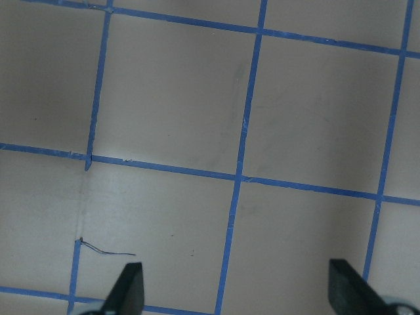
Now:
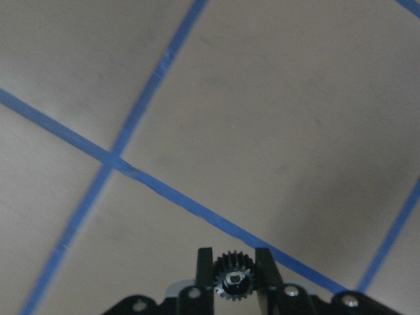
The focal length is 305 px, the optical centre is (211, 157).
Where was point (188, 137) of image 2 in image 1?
[268, 153]
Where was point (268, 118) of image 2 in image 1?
[301, 129]
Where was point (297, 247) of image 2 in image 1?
[341, 183]
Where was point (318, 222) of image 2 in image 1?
[346, 167]
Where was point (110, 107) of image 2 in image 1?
[228, 154]
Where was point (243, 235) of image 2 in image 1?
[312, 188]
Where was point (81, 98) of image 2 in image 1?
[214, 155]
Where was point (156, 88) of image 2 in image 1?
[245, 137]
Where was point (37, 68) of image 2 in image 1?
[190, 150]
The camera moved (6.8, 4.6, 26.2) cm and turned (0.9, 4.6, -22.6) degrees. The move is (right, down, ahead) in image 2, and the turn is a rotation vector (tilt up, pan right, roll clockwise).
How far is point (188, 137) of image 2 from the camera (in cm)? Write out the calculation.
Same point in image 1: (268, 153)
Lens distortion: small
Corrected for the turn = (268, 153) rotated by (-0.9, -4.6, 22.6) degrees = (240, 175)
Parallax in x = 240 - 188 = 52 px
Pixels from centre = 240 - 211 = 29 px
Depth = (focal length * move right - pixels from centre * move ahead) / parallax = (305 * 6.8 - 29 * 26.2) / 52 = (2074 - 759.8) / 52 = 1314.2 / 52 = 25.3 cm
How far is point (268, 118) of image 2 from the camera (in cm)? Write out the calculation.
Same point in image 1: (301, 129)
Lens distortion: small
Corrected for the turn = (301, 129) rotated by (-0.9, -4.6, 22.6) degrees = (278, 165)
Parallax in y = 165 - 118 = 47 px
Pixels from centre = 165 - 157 = 8 px
Depth = (focal length * move down - pixels from centre * move ahead) / parallax = (305 * 4.6 - 8 * 26.2) / 47 = (1403 - 209.6) / 47 = 1193.4 / 47 = 25.4 cm
